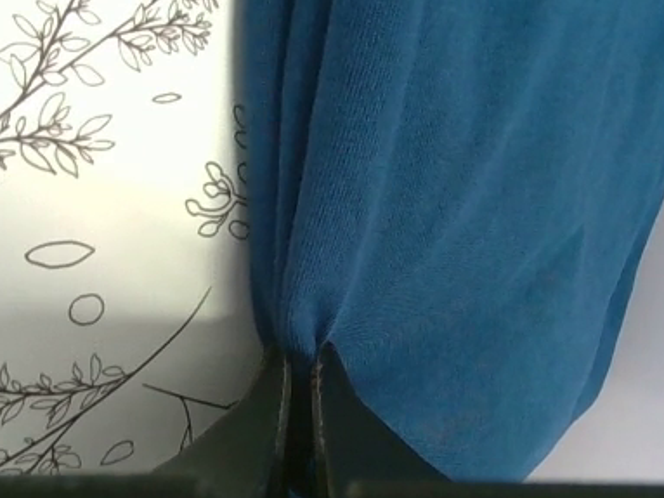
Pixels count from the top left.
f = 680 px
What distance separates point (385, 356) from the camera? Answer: 0.162 metres.
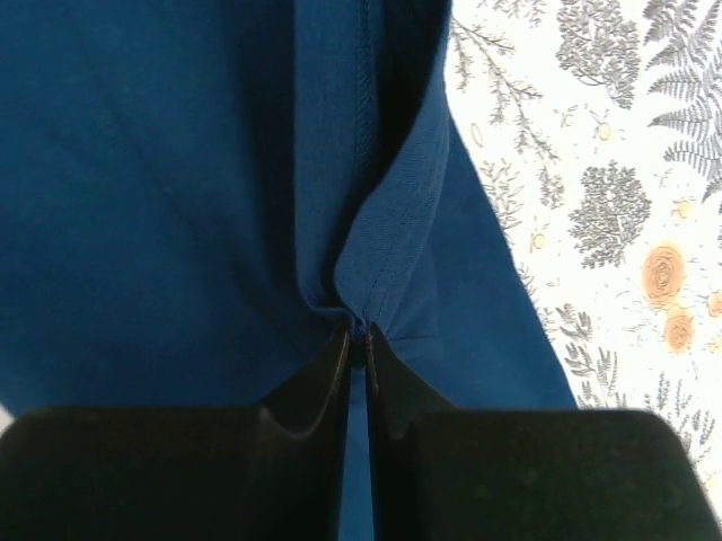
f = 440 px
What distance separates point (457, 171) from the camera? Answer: 0.198 metres.
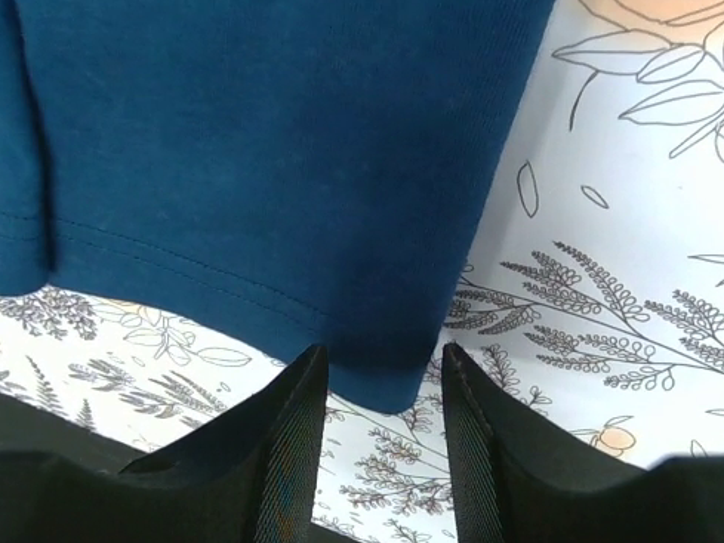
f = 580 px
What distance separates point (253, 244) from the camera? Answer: 0.152 metres.
